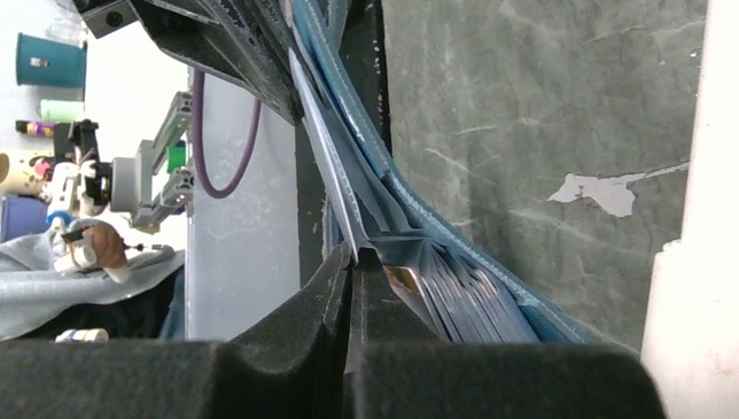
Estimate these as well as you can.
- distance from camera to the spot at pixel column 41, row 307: 0.977 meters
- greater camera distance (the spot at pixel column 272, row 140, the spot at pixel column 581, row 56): The spot at pixel column 272, row 140
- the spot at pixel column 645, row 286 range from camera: 0.155 meters
